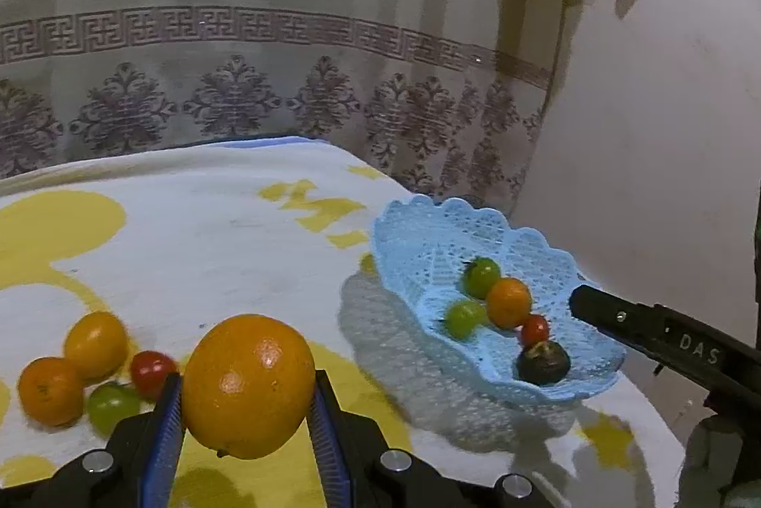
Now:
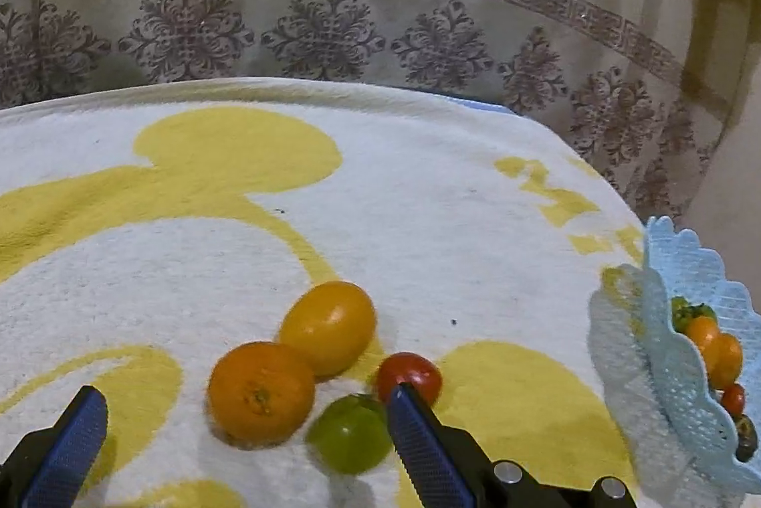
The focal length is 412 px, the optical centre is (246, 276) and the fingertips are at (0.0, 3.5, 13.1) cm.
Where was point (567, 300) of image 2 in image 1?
[319, 288]
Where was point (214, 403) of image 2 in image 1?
[21, 400]
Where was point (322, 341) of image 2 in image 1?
[88, 352]
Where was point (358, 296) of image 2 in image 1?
[111, 318]
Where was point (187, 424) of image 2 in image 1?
[15, 422]
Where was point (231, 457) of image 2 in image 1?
[43, 438]
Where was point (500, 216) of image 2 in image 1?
[259, 235]
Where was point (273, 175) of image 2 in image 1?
[71, 243]
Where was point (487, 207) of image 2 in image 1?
[248, 230]
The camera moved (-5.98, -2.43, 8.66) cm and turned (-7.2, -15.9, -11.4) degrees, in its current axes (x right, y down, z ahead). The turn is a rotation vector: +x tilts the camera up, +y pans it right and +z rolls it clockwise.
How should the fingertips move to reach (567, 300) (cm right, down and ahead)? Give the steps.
Match in image 1: (319, 288)
Lens distortion: too large to triangulate
Depth: about 19.6 cm
Right of the camera: about 19.7 cm
Down from the camera: about 1.4 cm
From the fingertips = (right, down, depth) - fingertips = (19.7, 1.4, 19.6) - (0.0, 3.5, 13.1) = (19.7, -2.1, 6.5) cm
Is that point where the fingertips would close? no
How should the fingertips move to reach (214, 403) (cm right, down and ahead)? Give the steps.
Match in image 1: (21, 400)
Lens distortion: too large to triangulate
Depth: about 13.9 cm
Right of the camera = (x - centre x) * depth / focal length = (214 - 246) * 13.9 / 412 = -1.1 cm
Down from the camera = (y - centre y) * depth / focal length = (403 - 276) * 13.9 / 412 = 4.3 cm
From the fingertips = (right, down, depth) - fingertips = (-1.1, 4.3, 13.9) - (0.0, 3.5, 13.1) = (-1.1, 0.8, 0.8) cm
Is that point where the fingertips would close? maybe
